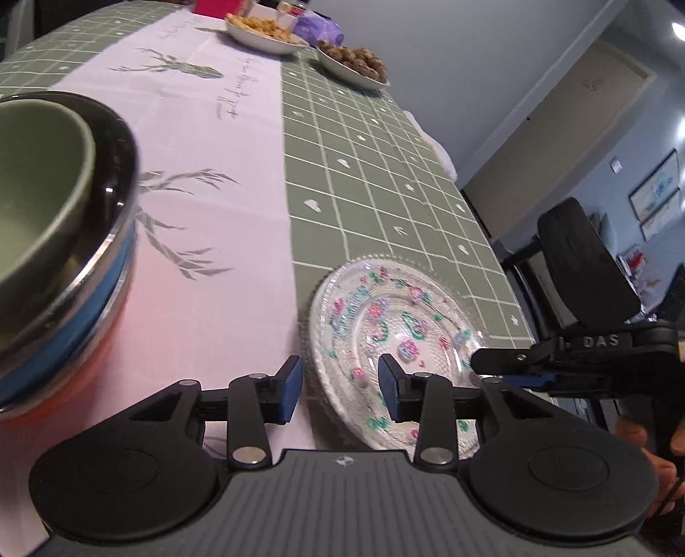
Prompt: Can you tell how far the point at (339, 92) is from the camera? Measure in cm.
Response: 51.7 cm

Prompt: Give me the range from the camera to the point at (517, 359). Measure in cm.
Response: 17.5 cm

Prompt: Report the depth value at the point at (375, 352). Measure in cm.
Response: 19.1 cm

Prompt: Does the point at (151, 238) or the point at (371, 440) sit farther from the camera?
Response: the point at (151, 238)

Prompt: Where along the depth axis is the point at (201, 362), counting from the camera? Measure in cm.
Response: 14.8 cm

